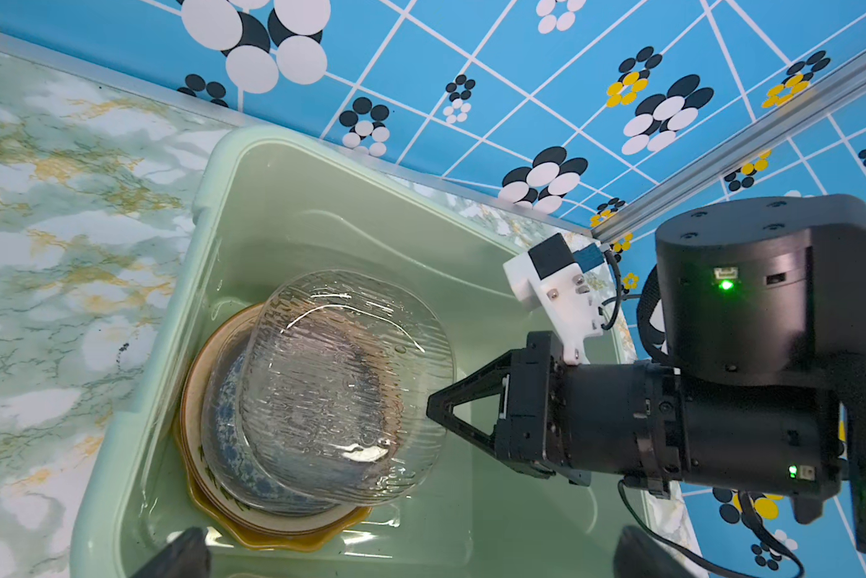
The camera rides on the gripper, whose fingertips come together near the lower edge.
fingertips to the green plastic bin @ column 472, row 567 along approach axis - 21.5 cm
required lateral move for the green plastic bin - Right
